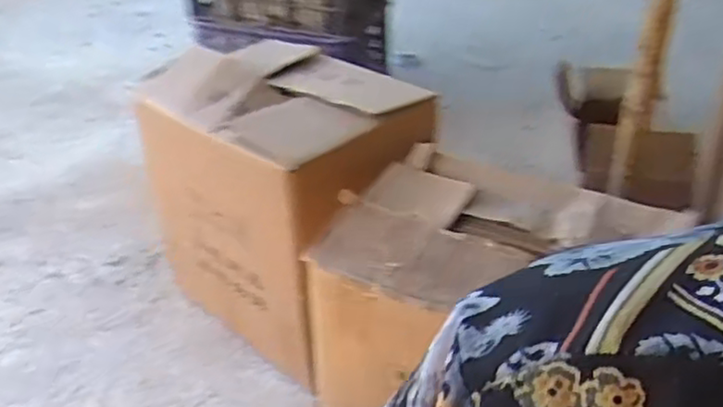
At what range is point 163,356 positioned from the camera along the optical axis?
1229 millimetres

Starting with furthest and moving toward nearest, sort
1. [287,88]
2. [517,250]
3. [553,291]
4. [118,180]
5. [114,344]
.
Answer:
[118,180], [114,344], [287,88], [517,250], [553,291]

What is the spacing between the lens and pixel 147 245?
4.843 feet

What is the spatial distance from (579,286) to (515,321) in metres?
0.019

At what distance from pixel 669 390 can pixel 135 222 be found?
1498mm

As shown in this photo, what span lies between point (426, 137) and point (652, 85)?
46.4 centimetres

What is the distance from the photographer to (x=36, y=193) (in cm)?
166.8

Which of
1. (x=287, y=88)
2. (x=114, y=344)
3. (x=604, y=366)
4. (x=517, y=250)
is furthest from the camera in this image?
(x=114, y=344)

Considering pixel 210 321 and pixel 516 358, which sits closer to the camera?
pixel 516 358

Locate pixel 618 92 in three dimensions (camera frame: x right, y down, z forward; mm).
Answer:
(678, -292, 1844)

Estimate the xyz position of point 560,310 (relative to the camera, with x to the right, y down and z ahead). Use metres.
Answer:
(0.049, 0.026, 0.173)

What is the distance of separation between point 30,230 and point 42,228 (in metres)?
0.024

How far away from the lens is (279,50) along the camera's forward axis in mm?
1235

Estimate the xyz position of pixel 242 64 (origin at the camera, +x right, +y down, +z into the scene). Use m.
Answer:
(-0.195, -0.227, 1.142)

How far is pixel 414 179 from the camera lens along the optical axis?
949mm

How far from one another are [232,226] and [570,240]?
1.632ft

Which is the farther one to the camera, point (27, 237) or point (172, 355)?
point (27, 237)

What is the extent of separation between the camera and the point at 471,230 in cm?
86.5

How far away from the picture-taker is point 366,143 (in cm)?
97.9

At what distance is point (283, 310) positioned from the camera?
1093 mm

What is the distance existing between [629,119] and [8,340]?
1183 millimetres

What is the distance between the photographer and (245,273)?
1106 mm

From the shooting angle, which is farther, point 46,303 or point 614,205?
point 46,303
